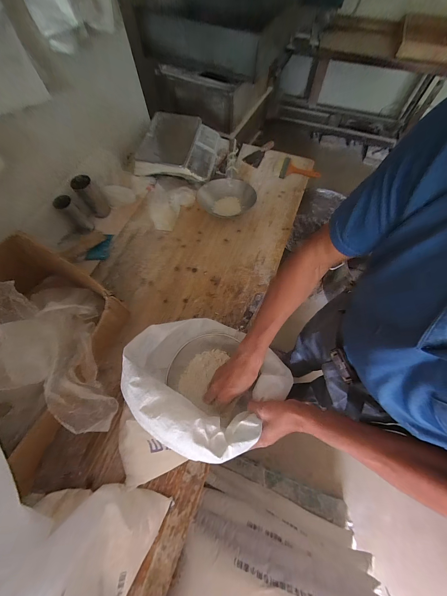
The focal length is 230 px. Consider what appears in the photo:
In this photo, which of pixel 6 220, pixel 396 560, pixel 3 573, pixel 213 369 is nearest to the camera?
pixel 3 573

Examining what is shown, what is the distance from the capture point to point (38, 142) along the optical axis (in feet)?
2.41

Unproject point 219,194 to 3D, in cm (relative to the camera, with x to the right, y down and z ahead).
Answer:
(-1.9, -45.3, 99.9)

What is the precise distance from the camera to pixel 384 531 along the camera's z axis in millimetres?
1062

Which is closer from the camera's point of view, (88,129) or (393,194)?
(393,194)

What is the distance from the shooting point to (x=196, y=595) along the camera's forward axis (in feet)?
1.90

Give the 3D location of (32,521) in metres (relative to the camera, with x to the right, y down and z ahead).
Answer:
(-0.300, 0.351, 0.359)

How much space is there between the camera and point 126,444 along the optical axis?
591mm

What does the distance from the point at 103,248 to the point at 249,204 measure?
0.63m

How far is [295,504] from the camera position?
1.05 metres

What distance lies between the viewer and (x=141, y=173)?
1008 mm

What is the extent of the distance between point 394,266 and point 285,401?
310mm

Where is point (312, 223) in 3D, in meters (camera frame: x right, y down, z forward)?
(0.578, -0.485, 1.482)

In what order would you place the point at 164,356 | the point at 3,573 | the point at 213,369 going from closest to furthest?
the point at 3,573 → the point at 213,369 → the point at 164,356

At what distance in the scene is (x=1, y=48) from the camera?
21.53 inches

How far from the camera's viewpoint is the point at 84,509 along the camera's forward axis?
452 millimetres

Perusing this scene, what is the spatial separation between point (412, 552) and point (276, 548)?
0.81 m

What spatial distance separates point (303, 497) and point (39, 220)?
1.62 meters

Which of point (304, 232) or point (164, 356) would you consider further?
point (304, 232)

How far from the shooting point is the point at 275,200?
1.02 meters

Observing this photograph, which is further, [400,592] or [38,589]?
[400,592]

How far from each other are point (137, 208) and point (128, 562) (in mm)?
1117

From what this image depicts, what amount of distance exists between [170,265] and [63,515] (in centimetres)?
74.1
